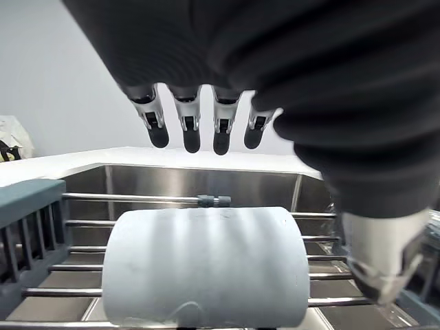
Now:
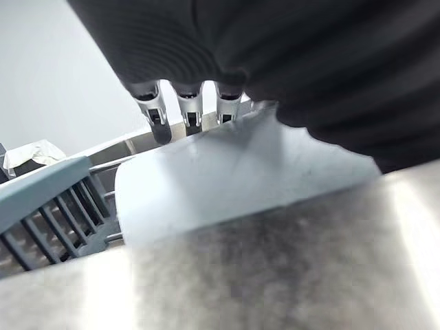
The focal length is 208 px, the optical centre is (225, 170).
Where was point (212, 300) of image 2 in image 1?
out of view
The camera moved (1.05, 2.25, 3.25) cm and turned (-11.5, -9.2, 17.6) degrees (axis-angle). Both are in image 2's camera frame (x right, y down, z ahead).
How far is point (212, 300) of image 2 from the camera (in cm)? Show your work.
In image 1: out of view, so can't triangulate
Estimated depth ≈ 4.9 cm
